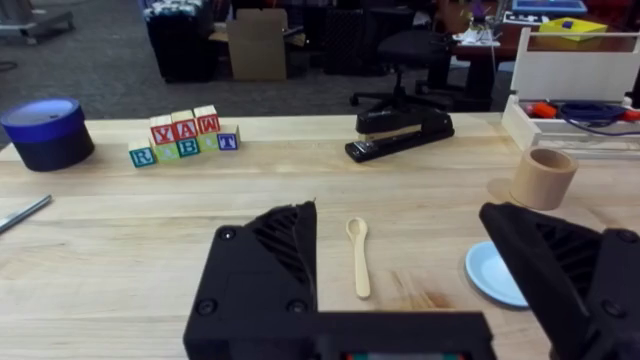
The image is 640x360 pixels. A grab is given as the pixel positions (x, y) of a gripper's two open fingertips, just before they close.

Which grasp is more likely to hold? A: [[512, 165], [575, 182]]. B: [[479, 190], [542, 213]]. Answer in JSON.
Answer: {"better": "A", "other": "misses"}

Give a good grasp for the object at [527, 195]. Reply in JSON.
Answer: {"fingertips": [[507, 168], [578, 190]]}

